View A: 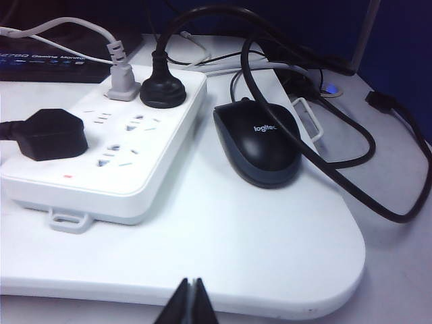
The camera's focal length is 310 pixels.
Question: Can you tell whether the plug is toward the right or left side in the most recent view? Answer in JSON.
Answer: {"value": "left"}

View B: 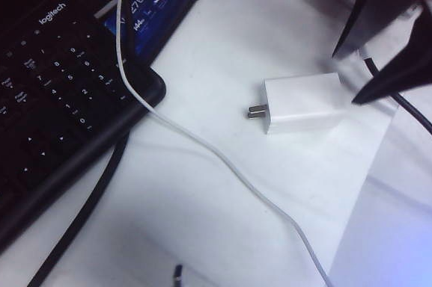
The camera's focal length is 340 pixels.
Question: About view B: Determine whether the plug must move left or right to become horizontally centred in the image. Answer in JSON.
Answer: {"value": "left"}

